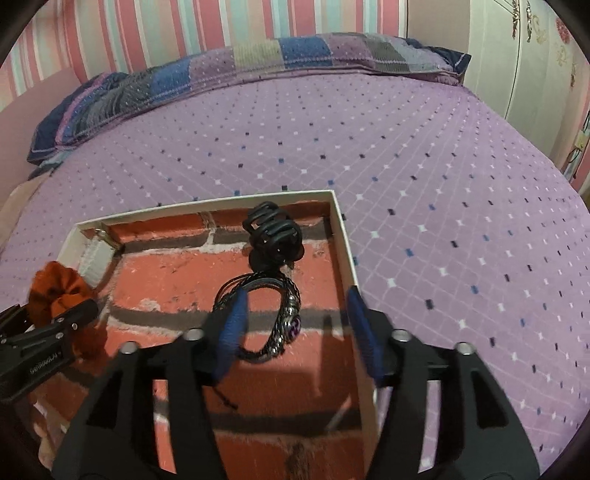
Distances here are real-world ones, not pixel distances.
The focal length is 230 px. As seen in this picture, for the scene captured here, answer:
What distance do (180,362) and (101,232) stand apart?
0.207 metres

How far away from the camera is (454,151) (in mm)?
288

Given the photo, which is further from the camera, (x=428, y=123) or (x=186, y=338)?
(x=428, y=123)

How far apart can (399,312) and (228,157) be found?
283 mm

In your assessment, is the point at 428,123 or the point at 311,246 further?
the point at 428,123

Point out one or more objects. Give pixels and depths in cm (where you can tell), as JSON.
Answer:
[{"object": "dark braided bracelet", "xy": [291, 318]}, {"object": "purple patterned bedspread", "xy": [442, 185], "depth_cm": 23.8}, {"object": "white wardrobe", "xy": [534, 55]}, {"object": "box", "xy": [346, 251], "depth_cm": 15.5}]

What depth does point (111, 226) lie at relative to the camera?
204mm

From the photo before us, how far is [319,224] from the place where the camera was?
21.2cm

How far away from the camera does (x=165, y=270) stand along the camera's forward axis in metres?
0.190

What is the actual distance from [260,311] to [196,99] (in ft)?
2.233

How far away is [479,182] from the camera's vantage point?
9.38 inches

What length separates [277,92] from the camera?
1.659 ft

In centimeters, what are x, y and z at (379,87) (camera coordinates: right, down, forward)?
(24.0, -41.4, 51.1)

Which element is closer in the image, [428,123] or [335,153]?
[335,153]

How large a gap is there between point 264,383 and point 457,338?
0.149 meters

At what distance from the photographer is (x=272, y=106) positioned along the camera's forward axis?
1.422 feet

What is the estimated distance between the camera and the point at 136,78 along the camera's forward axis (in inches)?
28.66

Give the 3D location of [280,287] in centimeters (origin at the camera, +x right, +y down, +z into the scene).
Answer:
(-1.0, 3.9, 16.8)
